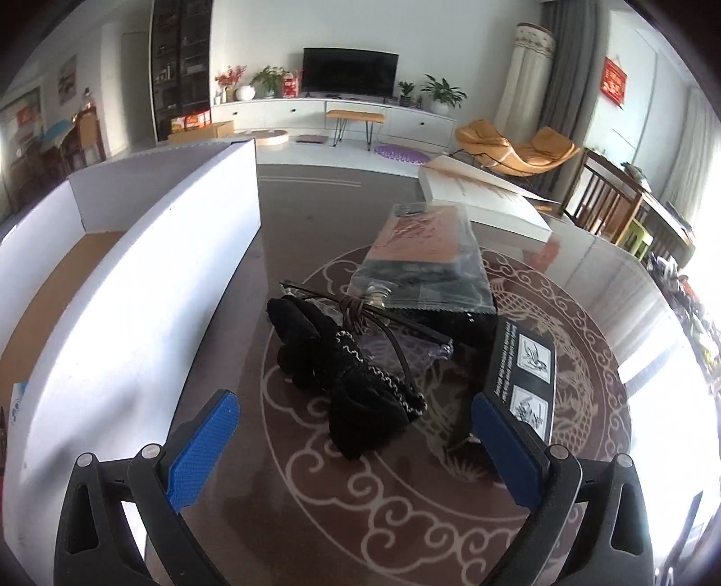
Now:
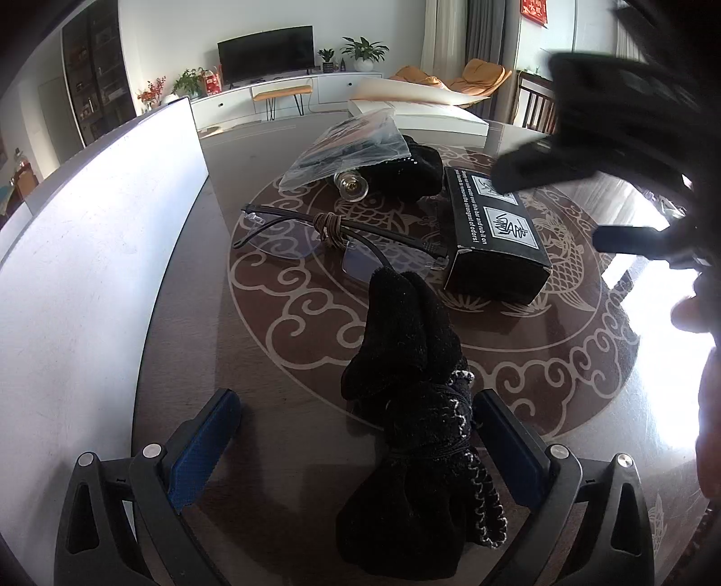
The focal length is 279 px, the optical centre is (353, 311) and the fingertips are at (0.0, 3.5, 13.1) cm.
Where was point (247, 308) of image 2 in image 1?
[273, 429]
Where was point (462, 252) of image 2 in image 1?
[471, 441]
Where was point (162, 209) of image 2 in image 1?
[205, 278]
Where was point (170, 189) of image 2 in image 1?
[216, 254]
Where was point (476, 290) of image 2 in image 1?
[480, 460]
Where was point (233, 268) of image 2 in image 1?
[266, 377]
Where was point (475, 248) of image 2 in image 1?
[483, 441]
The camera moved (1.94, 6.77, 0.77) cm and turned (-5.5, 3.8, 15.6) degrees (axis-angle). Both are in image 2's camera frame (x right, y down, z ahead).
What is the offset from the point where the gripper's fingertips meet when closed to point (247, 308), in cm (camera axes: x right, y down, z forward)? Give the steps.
Match in image 1: (273, 429)
Lens distortion: too large to triangulate
Depth by eye ≈ 14.4 cm
Right of the camera ≈ -5.8 cm
Down from the camera ≈ -0.2 cm
Offset = (right, down, depth) - fingertips = (-5.8, -0.2, 14.4) - (0.0, 3.5, 13.1) = (-5.8, -3.7, 1.3) cm
Between the fingers? no
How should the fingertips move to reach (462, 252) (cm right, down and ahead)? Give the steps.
Match in image 1: (471, 441)
Lens distortion: too large to triangulate
Depth by eye ≈ 12.2 cm
Right of the camera ≈ 5.1 cm
Down from the camera ≈ -2.8 cm
Offset = (right, down, depth) - fingertips = (5.1, -2.8, 12.2) - (0.0, 3.5, 13.1) = (5.1, -6.3, -0.9) cm
Between the fingers? no
